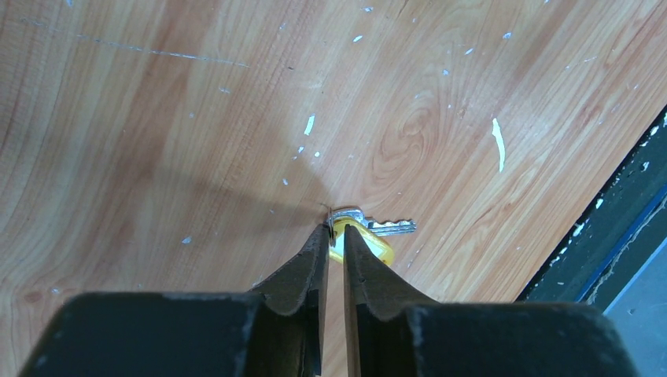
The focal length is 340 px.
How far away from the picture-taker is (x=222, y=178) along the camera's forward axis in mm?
136

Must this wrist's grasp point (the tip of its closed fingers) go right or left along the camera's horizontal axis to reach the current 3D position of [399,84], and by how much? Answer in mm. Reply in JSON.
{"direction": "right", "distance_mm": 27}

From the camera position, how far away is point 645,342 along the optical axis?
15.47 inches

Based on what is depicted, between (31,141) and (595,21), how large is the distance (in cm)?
24.6

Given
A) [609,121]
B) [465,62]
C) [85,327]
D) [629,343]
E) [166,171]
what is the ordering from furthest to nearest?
1. [629,343]
2. [609,121]
3. [465,62]
4. [166,171]
5. [85,327]

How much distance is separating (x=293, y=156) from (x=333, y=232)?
43mm

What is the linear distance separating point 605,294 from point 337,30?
0.33 meters

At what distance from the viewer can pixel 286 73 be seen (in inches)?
5.00

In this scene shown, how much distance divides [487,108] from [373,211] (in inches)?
3.01

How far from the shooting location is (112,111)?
11.2 cm

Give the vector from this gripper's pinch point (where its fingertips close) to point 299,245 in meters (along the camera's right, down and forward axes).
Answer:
(-0.018, 0.008, 0.014)

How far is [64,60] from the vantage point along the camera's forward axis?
10.2 centimetres

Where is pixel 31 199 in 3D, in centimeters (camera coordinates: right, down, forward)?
(-10.5, 0.2, 11.5)

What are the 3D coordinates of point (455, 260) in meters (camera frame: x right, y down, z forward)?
(0.071, 0.042, 0.210)

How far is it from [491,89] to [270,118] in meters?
0.11

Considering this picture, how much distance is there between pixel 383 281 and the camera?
87 mm

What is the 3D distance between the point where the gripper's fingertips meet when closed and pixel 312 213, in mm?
16

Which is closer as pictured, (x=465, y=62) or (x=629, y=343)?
(x=465, y=62)

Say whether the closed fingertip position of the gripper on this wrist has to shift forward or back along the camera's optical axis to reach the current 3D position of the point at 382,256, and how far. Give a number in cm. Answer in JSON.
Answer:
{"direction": "forward", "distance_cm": 3.2}

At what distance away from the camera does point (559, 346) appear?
0.03 m

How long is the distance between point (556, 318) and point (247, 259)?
0.459ft

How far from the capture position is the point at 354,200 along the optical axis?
0.16m

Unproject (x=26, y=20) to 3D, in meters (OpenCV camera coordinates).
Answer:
(-0.089, -0.049, 0.096)

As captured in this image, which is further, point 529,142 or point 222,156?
point 529,142

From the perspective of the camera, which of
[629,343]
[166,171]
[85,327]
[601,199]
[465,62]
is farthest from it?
[629,343]

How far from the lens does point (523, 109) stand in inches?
6.97

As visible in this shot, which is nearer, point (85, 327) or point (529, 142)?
point (85, 327)
